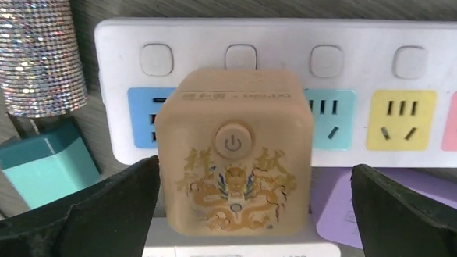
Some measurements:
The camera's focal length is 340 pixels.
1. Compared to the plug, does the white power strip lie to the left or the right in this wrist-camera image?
right
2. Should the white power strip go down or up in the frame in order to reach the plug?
down
